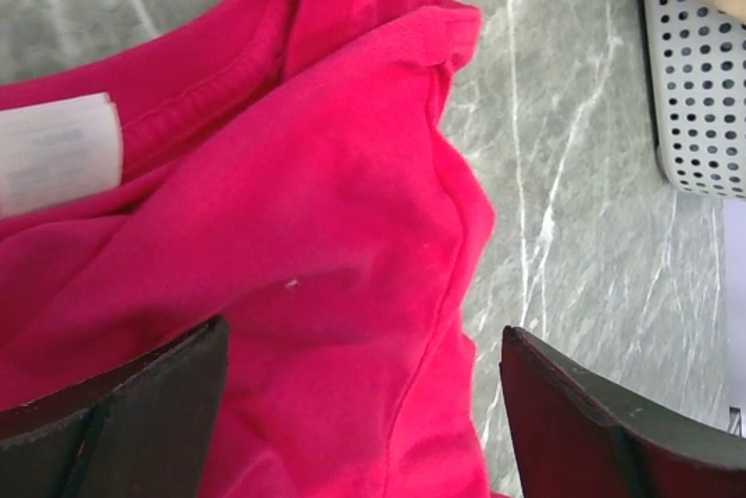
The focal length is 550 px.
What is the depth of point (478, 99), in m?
0.244
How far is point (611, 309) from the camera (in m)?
0.374
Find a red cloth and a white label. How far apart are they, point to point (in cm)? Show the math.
Red cloth: pixel (295, 201), depth ≈ 15.6 cm
White label: pixel (54, 152), depth ≈ 11.7 cm
Offset in the image plane ≈ 4.6 cm
Depth offset = 15.6 - 11.7 = 3.9 cm
Distance = √(offset in the image plane² + depth offset²) = √(4.6² + 3.9²) = 6.0 cm
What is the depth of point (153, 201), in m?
0.127
